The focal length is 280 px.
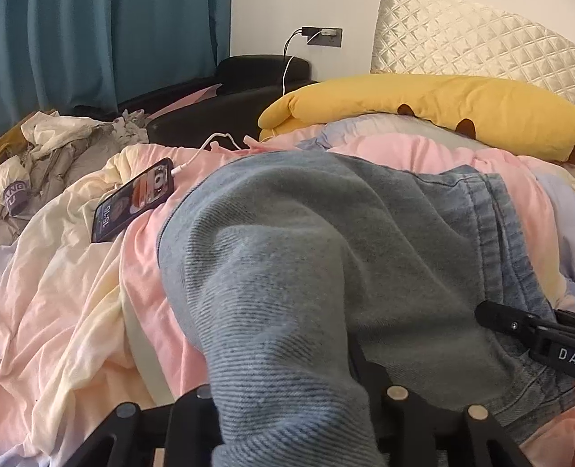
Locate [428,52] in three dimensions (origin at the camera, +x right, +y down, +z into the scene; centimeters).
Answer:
(40.4, -56.0, 61.7)

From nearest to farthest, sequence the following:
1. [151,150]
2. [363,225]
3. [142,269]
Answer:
[363,225] < [142,269] < [151,150]

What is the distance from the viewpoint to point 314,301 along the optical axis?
74 millimetres

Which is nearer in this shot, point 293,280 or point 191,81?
point 293,280

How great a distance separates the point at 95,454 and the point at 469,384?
0.15 metres

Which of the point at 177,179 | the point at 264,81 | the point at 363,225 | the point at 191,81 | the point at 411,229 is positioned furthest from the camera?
the point at 191,81

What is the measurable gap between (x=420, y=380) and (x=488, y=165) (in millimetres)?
275

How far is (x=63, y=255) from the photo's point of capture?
275 mm

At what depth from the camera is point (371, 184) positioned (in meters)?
0.15

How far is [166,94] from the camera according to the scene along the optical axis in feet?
3.87

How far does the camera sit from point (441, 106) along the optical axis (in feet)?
1.59

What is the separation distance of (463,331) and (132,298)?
0.810 feet

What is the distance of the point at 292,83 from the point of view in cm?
98.6

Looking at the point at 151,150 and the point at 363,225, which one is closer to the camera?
the point at 363,225

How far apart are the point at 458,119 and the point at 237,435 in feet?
2.06

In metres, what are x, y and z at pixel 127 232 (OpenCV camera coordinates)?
(-0.177, -0.007, 0.272)

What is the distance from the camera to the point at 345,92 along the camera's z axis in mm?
631

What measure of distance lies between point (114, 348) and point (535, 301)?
12.40 inches

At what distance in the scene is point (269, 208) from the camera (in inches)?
4.16

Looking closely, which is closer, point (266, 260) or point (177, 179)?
point (266, 260)

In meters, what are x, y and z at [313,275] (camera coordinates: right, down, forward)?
(0.008, 0.012, 0.080)

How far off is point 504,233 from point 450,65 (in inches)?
28.77

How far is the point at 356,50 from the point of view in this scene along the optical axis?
0.89 m
